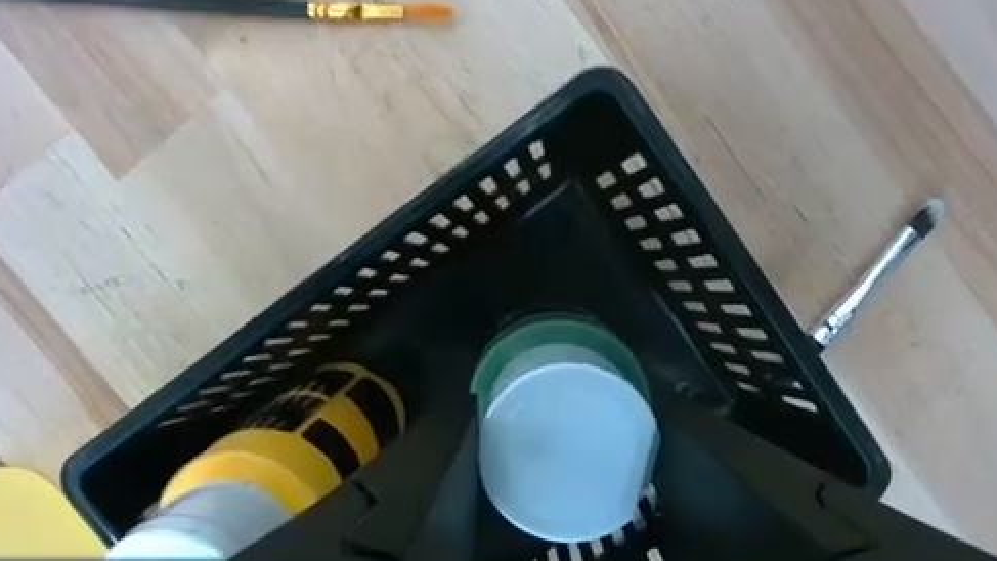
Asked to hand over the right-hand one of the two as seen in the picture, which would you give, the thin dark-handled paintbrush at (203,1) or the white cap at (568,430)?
the white cap
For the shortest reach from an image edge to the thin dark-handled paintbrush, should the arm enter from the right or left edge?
left
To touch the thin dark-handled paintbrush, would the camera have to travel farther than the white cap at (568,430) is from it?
yes
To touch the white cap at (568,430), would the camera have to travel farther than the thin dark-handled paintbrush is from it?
no
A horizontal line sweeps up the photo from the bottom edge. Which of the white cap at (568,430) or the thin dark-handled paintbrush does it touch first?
the white cap
